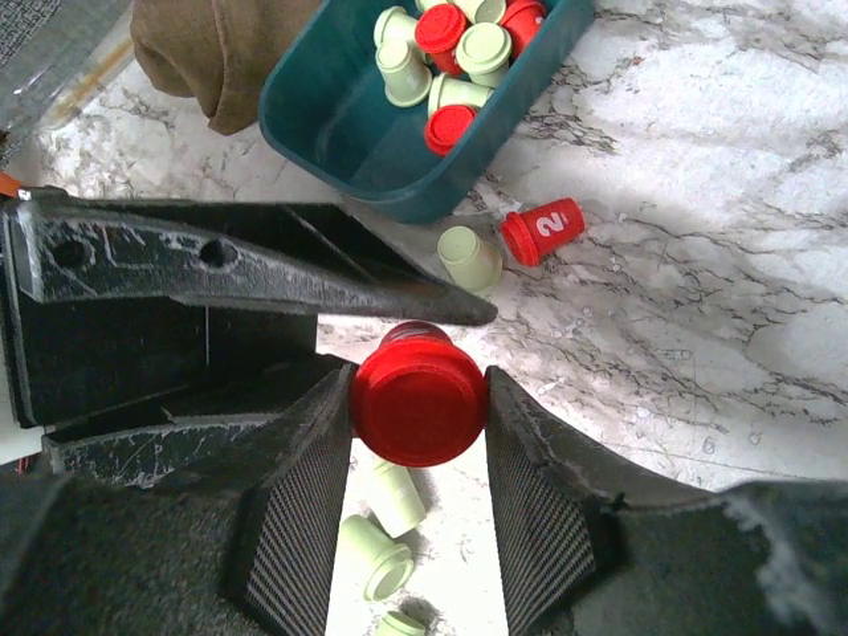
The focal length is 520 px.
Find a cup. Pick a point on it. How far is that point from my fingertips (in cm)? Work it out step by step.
Where the fingertips would meet: at (406, 384), depth ≈ 14.9 cm
Cup: at (534, 232), depth ≈ 30.5 cm
Forward = object depth - fingertip depth = 30.5 - 14.9 = 15.6 cm
Right of the fingertips ≈ 6.9 cm
Down from the fingertips ≈ -7.0 cm
Total distance = sqrt(forward^2 + right^2 + down^2) = sqrt(15.6^2 + 6.9^2 + (-7.0)^2) = 18.4 cm
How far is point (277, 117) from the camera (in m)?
0.364
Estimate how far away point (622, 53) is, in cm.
35.1
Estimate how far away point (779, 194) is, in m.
0.296
